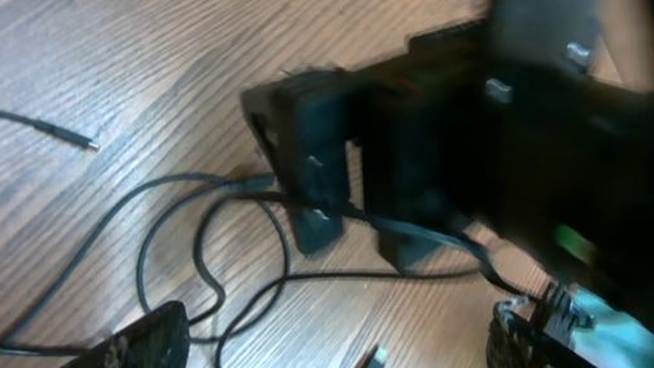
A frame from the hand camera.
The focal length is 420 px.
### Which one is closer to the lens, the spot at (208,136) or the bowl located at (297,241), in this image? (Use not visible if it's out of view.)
not visible

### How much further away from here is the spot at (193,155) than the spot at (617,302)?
245 millimetres

